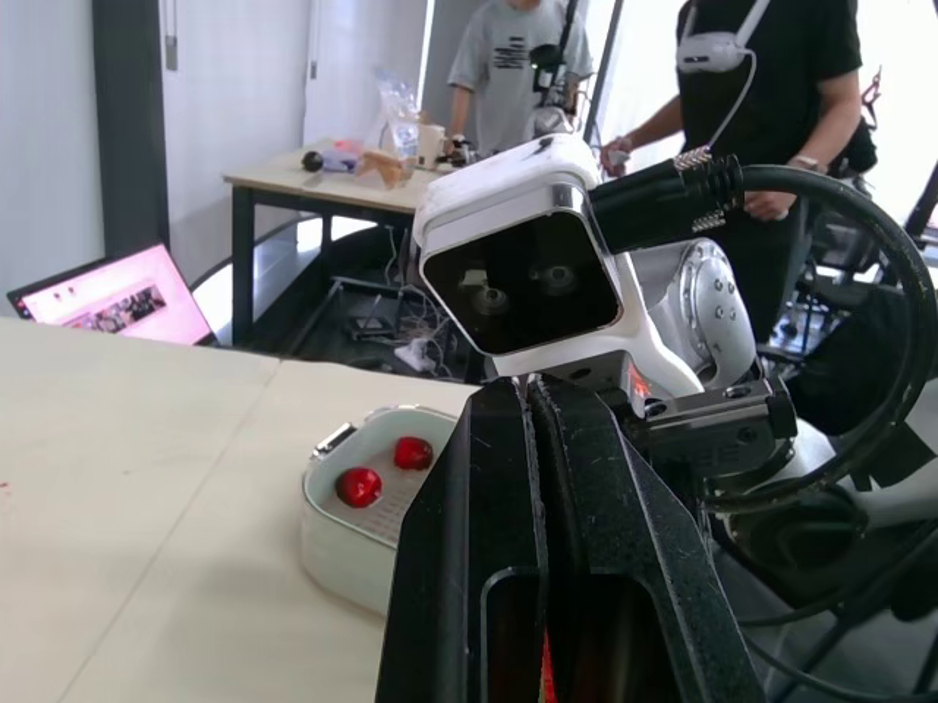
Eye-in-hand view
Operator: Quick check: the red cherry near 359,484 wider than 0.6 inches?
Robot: yes
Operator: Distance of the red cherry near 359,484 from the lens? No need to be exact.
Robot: 16 inches
